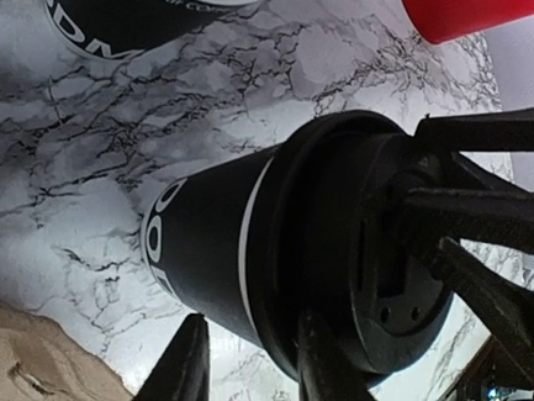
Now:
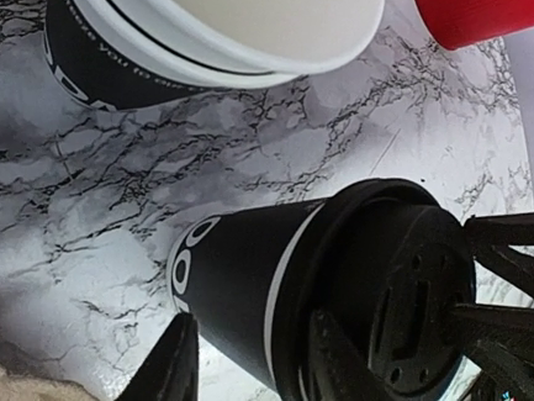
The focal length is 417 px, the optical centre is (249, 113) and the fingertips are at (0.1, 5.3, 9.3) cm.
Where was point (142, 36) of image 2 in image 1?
out of view
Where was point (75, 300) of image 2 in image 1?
[57, 247]
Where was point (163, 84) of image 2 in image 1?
out of view
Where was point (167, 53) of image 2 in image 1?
out of view
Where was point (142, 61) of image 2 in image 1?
out of view
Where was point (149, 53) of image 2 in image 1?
out of view
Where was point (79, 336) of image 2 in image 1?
[58, 286]
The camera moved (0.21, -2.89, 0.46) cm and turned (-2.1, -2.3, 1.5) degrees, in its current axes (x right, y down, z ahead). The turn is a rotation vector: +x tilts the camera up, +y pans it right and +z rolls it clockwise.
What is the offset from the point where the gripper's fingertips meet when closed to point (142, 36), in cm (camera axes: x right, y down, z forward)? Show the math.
Same point in image 1: out of view, so can't triangulate
Depth by eye ≈ 8.4 cm
Right of the camera = (x - centre x) × depth / focal length = (142 - 249) × 8.4 / 417 = -2.2 cm
Down from the camera = (y - centre y) × depth / focal length = (36 - 113) × 8.4 / 417 = -1.6 cm
Offset = (right, down, depth) - fingertips = (-2.2, -1.6, 8.4) - (0.1, 5.3, 9.3) = (-2.3, -6.9, -0.9) cm
Between the fingers? no
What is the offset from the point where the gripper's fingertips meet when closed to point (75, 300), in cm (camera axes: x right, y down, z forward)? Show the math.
Same point in image 1: (57, 247)
Lens distortion: too large to triangulate
Depth by eye ≈ 16.1 cm
Right of the camera ≈ -7.7 cm
Down from the camera ≈ 8.3 cm
Offset = (right, down, depth) - fingertips = (-7.7, 8.3, 16.1) - (0.1, 5.3, 9.3) = (-7.8, 3.0, 6.8) cm
Between the fingers? no
